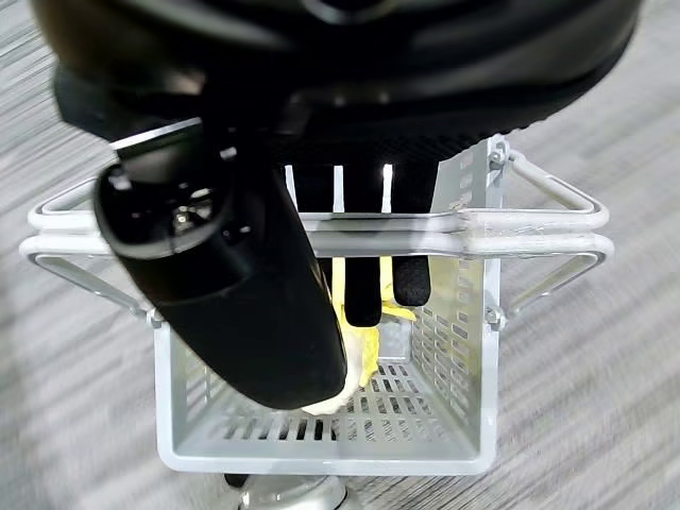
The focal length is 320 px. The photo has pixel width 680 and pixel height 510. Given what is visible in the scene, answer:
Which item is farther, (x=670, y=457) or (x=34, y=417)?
(x=34, y=417)

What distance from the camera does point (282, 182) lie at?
66mm

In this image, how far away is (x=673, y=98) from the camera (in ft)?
2.235

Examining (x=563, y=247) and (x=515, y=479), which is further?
(x=515, y=479)

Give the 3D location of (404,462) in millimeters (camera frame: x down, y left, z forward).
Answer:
(156, -51, 254)

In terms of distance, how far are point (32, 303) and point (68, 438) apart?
12.36 inches

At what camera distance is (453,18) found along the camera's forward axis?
0.042m

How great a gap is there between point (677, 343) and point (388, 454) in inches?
24.69

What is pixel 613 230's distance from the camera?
2.030 feet

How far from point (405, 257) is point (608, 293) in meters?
0.661

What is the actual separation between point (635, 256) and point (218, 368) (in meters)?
0.790

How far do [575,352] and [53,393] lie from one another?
3.321ft

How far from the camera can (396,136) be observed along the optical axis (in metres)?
0.062

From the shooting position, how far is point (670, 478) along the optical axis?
0.505 m

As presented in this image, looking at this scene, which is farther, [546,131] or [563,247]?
[546,131]

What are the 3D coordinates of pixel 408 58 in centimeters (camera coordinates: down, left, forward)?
(-3.0, -1.0, 4.6)

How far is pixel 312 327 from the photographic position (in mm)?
75

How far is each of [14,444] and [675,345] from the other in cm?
126.3

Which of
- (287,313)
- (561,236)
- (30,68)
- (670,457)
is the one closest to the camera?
(287,313)

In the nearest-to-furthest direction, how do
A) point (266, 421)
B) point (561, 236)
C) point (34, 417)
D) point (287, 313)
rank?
point (287, 313) < point (561, 236) < point (266, 421) < point (34, 417)

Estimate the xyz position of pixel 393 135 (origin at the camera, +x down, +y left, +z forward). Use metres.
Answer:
(-0.025, -0.010, 0.061)

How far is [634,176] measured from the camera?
2.110ft

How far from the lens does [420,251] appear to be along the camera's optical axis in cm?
12.5
